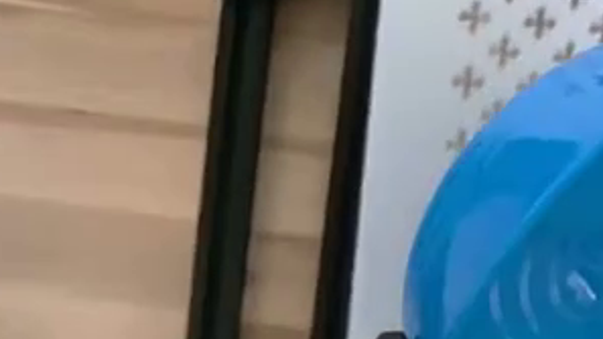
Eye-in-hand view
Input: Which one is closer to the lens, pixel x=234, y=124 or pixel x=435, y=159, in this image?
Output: pixel x=435, y=159
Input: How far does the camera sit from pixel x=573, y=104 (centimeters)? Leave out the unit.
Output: 9.2
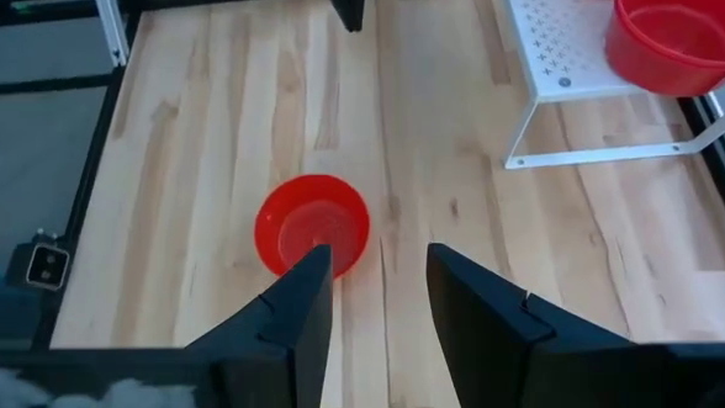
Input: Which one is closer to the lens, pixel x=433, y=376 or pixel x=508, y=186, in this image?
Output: pixel x=433, y=376
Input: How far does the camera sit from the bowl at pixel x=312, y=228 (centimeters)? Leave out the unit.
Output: 44.9
